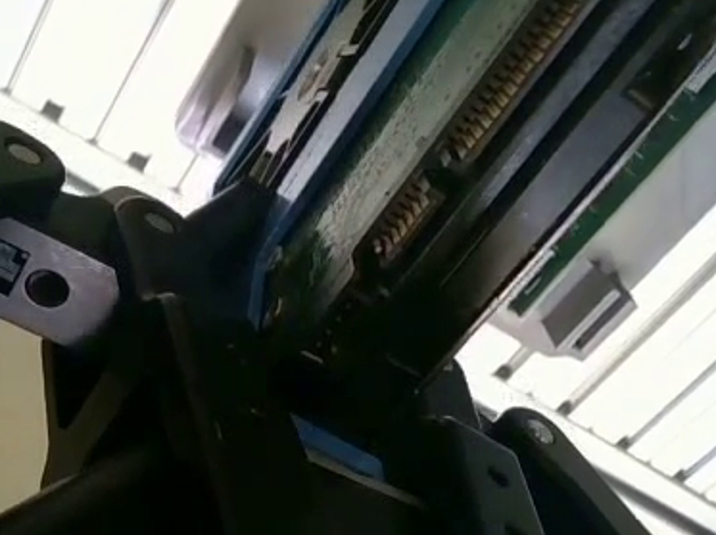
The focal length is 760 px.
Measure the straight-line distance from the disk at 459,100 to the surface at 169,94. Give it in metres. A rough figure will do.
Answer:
0.23 m
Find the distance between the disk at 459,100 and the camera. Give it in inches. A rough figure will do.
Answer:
4 in
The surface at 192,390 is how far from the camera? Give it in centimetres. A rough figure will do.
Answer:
8 cm
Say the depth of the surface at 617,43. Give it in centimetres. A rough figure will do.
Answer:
10 cm
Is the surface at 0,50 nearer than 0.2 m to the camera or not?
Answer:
No
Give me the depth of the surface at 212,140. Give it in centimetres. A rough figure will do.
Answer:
31 cm
